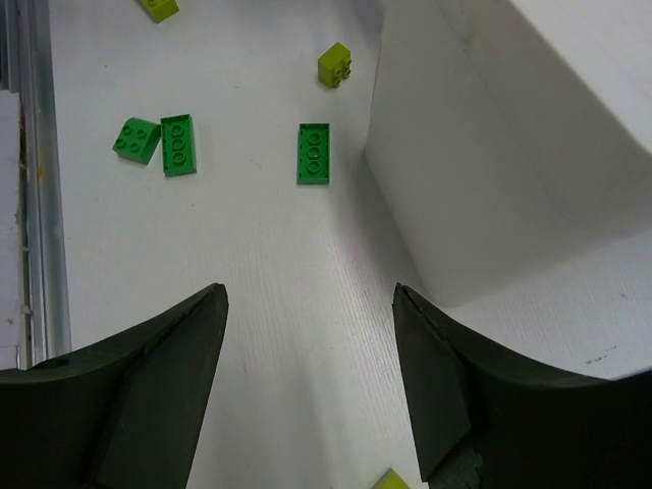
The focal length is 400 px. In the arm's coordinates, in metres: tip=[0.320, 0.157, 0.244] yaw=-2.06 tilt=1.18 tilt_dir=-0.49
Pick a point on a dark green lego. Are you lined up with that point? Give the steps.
Dark green lego: at (313, 168)
Where the gripper would land if lowered vertically: (317, 340)
Offset right in the picture ≈ -0.005 m
Offset up in the picture ≈ 0.172 m
Picture right, in the arm's axes = (cos(yaw), sin(yaw)) = (cos(-2.06), sin(-2.06)) = (-0.470, -0.883)
Picture up, in the arm's axes = (-sin(yaw), cos(yaw)) = (0.883, -0.470)
Move = offset right * picture right + offset up * picture up = -0.005 * (-0.470, -0.883) + 0.172 * (0.883, -0.470) = (0.154, -0.076) m
Target = tip + move = (0.320, 0.157) + (0.154, -0.076) = (0.474, 0.081) m
Distance to move = sqrt(0.154^2 + (-0.076)^2) = 0.172 m
Lined up (within 0.02 m)? 0.172 >= 0.02, so no
